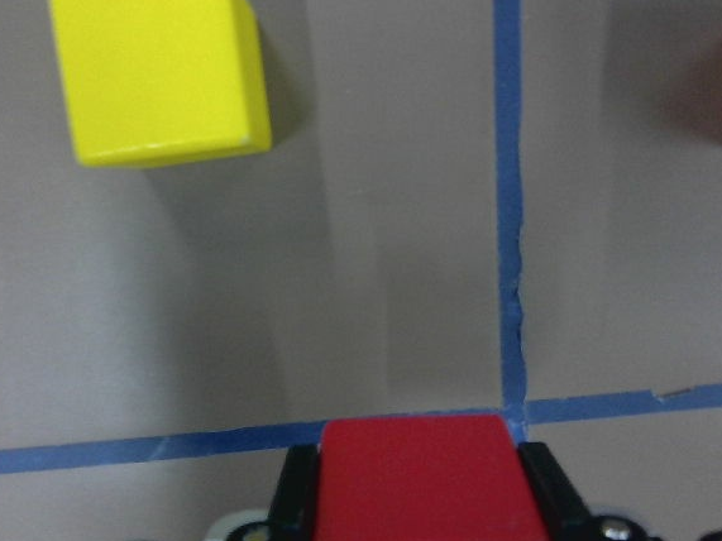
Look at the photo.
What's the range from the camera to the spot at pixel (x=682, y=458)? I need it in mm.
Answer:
Around 213 millimetres.
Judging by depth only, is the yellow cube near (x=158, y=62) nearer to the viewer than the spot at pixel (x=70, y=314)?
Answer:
Yes.
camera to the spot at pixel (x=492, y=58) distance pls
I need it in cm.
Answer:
I'd say 18.8 centimetres.
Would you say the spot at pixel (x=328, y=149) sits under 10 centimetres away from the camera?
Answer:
No.
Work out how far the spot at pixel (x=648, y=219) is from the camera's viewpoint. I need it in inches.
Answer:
7.8 inches.
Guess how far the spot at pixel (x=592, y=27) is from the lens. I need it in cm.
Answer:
About 18.6 centimetres.
